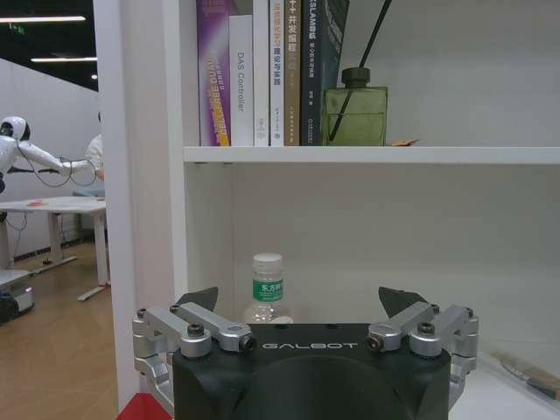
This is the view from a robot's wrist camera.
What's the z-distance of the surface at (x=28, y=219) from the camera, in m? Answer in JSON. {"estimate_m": 3.724}
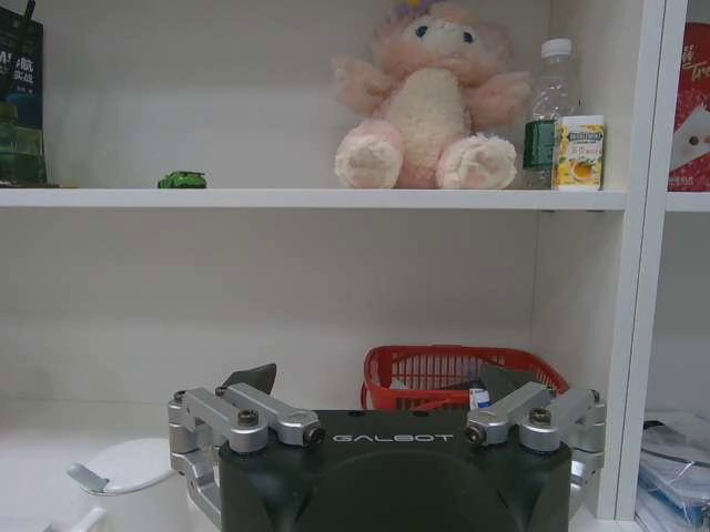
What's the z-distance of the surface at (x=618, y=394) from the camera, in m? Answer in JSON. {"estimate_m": 0.447}
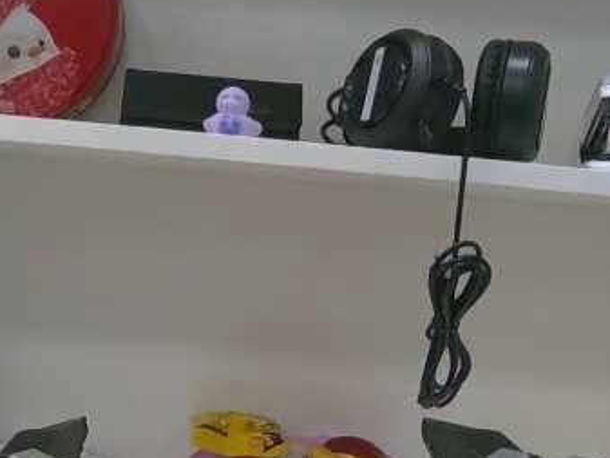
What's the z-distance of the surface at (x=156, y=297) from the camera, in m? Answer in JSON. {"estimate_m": 0.744}
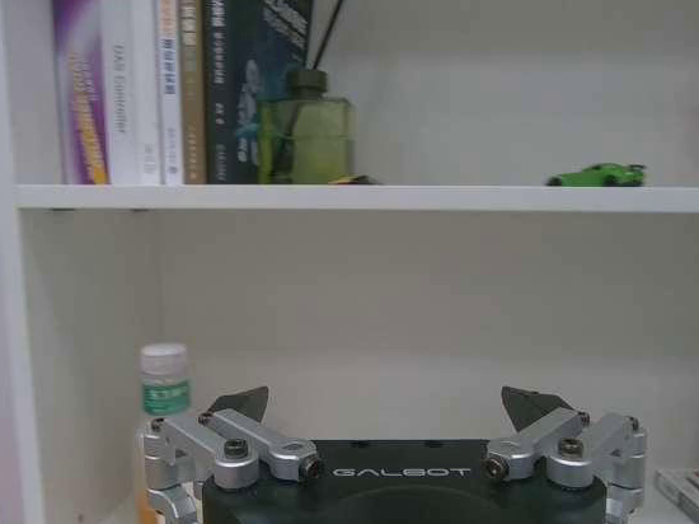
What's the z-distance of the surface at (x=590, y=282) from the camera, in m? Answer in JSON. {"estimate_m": 0.610}
